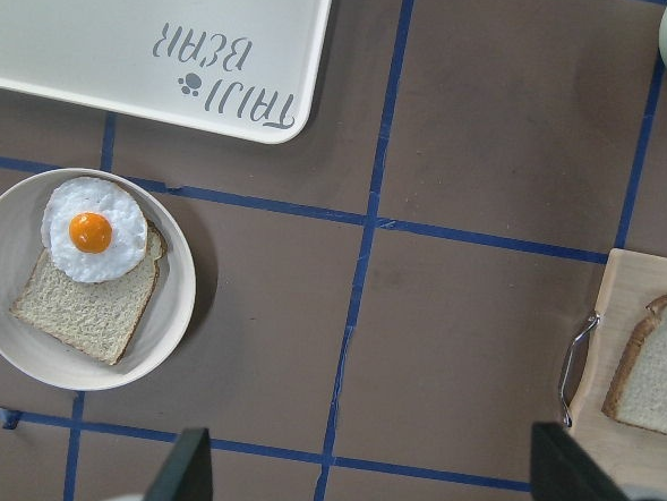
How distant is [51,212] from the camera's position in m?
0.451

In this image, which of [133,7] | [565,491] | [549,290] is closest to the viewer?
[565,491]

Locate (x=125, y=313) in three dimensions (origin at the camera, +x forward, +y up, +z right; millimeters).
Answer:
(471, -56, -187)

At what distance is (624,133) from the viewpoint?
18.97 inches

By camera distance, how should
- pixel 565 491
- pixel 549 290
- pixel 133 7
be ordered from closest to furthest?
pixel 565 491 → pixel 133 7 → pixel 549 290

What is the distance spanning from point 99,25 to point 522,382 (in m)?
0.508

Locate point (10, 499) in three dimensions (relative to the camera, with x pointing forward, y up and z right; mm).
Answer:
(514, -245, -318)

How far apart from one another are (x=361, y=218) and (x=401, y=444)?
22.6 cm

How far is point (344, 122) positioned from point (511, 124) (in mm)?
151

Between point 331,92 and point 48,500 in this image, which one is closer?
point 331,92

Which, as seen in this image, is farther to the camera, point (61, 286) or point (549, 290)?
point (549, 290)

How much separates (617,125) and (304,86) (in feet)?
0.942

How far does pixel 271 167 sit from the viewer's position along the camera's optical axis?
18.77 inches

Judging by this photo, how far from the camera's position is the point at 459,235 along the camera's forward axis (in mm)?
491

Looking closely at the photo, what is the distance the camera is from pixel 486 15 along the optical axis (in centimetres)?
46.3

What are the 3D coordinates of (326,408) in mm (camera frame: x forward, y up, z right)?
(511, -153, -7)

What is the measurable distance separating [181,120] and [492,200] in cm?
28.9

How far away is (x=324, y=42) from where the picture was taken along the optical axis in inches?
18.19

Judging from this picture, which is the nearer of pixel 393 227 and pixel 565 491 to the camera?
pixel 565 491

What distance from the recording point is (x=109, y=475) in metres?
0.513

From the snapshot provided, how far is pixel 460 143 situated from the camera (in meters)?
0.479

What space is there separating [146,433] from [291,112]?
1.098 feet

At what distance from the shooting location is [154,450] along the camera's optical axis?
511 mm
